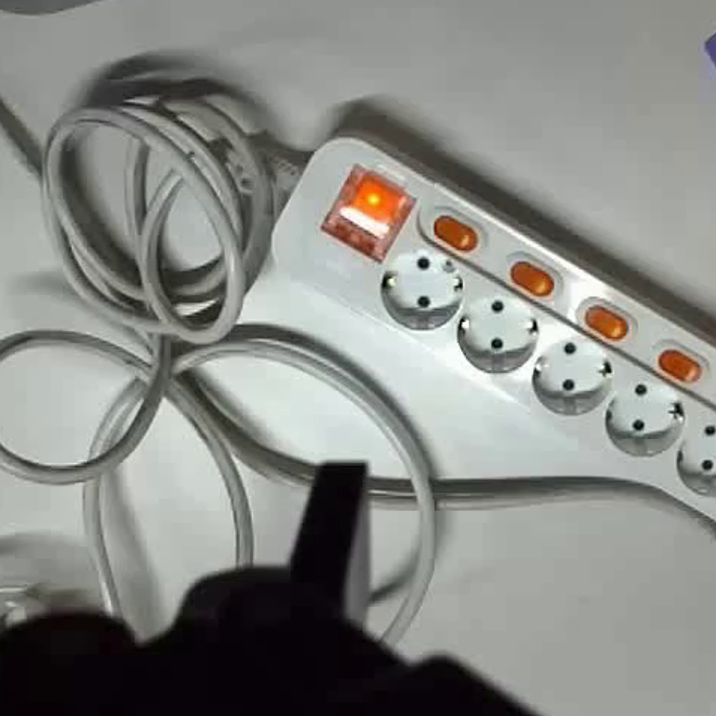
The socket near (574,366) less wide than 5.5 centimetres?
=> Yes.
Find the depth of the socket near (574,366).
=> 54.7 centimetres.
